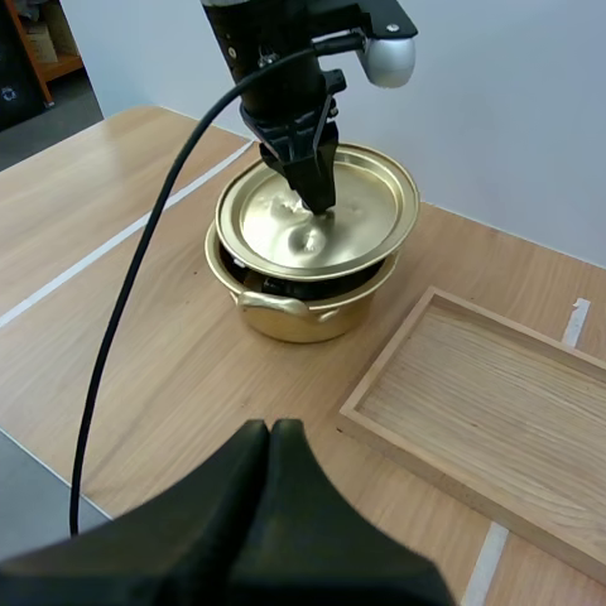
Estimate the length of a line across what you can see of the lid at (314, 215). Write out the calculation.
Physical size ≈ 16.9 cm
Opposite edges: (218, 235), (419, 195)
Size in pixels = √((419 − 218)² + (235 − 195)²) = 205 px
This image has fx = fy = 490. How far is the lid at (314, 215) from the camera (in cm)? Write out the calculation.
Depth = focal length × physical size / size in pixels = 490 × 16.9 / 205 = 40.4 cm
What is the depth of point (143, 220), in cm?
54.4
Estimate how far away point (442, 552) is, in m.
0.317
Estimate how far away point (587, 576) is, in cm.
30.9
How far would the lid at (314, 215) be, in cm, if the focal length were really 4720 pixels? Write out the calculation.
Depth = focal length × physical size / size in pixels = 4720 × 16.9 / 205 = 389.1 cm
